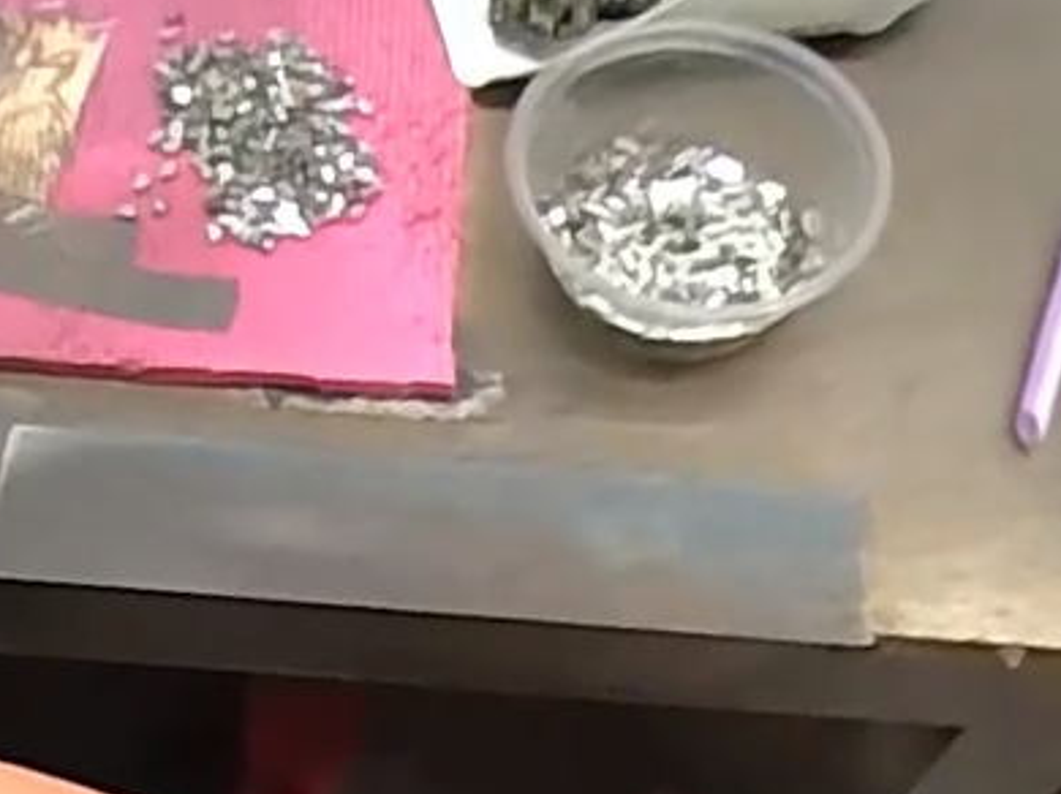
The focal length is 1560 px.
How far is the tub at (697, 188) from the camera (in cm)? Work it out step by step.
Edges: (506, 181), (892, 181)
Actual size ≈ 11.7 cm
Apparent size = 892 - 506 = 386 px
Distance = focal length × actual size / apparent size = 1560 × 11.7 / 386 = 47.3 cm
